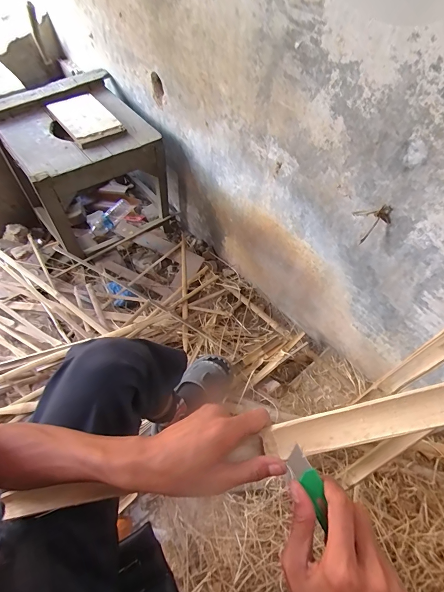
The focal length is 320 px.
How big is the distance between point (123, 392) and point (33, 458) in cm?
12.1

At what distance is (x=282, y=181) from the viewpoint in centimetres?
80.3

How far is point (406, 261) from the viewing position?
662 millimetres

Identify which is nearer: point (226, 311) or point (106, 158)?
point (106, 158)

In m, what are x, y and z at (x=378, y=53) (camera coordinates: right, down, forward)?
(0.247, -0.381, 0.501)

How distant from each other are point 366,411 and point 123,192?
53.02 inches

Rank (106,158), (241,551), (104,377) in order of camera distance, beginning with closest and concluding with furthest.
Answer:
(104,377)
(241,551)
(106,158)

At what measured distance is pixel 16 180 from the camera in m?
1.139

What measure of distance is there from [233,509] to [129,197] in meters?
1.215

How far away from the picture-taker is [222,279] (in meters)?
1.202

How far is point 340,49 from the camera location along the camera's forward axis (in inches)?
21.14

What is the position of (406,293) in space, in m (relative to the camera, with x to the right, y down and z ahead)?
(0.409, -0.006, 0.707)

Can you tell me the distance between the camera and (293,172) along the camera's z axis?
29.89 inches

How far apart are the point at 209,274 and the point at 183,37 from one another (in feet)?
2.272

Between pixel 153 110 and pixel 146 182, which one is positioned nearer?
pixel 153 110

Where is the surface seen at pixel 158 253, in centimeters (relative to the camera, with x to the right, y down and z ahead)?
(-24.6, -16.6, 123.2)

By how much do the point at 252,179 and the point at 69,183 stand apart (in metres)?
0.532

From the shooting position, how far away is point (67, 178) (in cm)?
91.4

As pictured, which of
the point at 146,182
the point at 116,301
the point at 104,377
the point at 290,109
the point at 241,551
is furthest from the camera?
the point at 146,182

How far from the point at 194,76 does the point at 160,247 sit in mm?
604

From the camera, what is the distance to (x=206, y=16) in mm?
714

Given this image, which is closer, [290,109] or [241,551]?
[290,109]

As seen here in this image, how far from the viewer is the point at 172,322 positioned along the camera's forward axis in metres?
1.095
